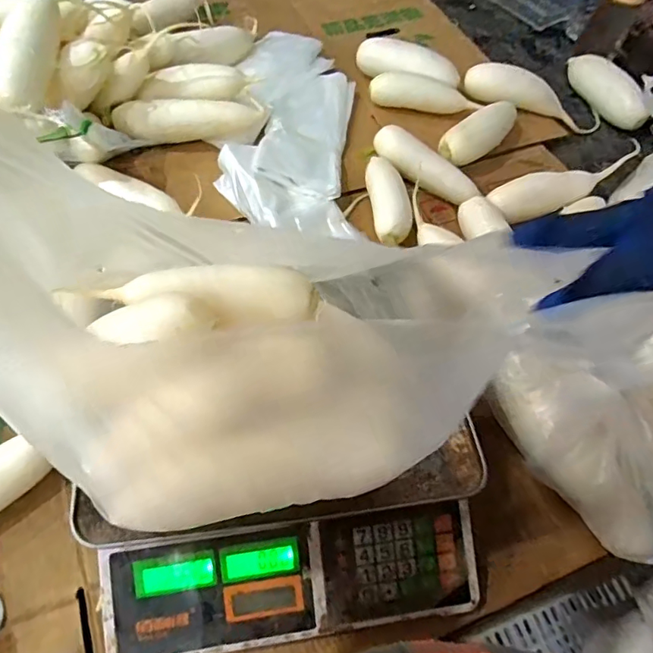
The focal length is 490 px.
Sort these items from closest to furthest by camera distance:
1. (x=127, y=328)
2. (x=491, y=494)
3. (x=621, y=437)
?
(x=127, y=328) < (x=621, y=437) < (x=491, y=494)

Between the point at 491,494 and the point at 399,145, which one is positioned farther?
the point at 399,145

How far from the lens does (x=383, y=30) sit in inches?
37.51

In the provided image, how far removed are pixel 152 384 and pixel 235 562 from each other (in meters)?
0.203

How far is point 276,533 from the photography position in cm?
40.8

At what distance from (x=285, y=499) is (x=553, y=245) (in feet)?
0.737

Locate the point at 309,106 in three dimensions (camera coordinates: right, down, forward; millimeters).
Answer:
(-29, -349, 765)

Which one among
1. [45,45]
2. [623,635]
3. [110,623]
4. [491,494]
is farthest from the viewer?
[623,635]

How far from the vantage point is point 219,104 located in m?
0.699

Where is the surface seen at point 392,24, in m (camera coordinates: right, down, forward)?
(0.130, -0.603, 0.967)

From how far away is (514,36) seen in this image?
973 millimetres

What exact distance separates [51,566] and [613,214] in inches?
20.61

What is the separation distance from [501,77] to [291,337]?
692mm

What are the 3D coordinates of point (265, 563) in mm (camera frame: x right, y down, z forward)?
(-53, 201, 413)

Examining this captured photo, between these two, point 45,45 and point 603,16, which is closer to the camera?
point 45,45

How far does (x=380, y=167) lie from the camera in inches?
26.94

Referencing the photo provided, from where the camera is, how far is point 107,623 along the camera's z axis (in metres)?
0.389

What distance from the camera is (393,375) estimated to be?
32.9 centimetres

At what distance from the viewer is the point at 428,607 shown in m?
0.428

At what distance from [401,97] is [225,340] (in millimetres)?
629

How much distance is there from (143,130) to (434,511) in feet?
2.045

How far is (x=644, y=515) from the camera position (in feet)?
1.444
